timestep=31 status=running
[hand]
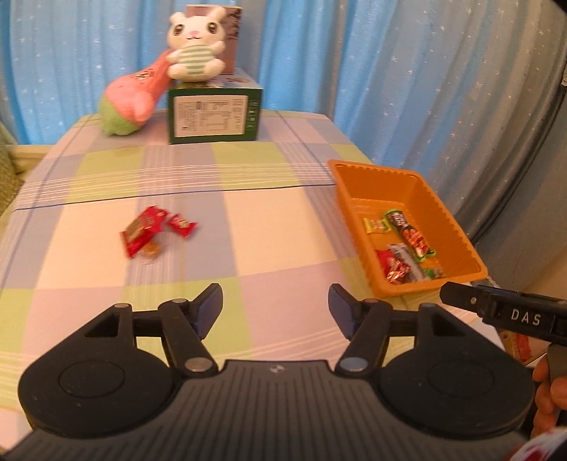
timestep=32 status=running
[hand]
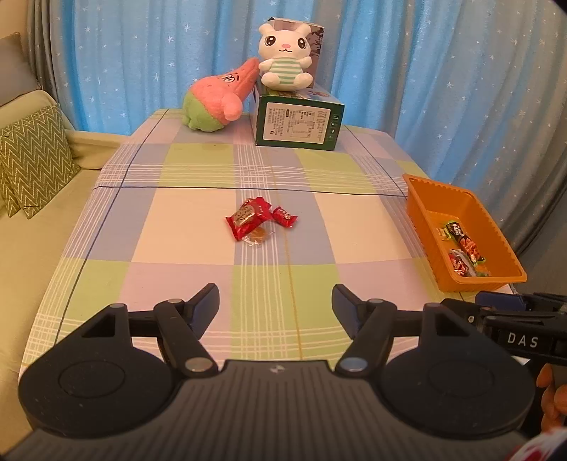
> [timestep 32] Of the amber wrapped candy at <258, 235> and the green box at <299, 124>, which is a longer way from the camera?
The green box.
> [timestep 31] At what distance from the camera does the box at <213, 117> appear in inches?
~20.5 inches.
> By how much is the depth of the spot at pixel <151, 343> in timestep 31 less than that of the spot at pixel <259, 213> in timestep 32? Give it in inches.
5.7 inches.
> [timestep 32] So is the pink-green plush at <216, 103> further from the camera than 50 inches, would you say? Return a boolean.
False
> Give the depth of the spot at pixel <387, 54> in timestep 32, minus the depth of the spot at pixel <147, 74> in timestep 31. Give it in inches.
7.1 inches.
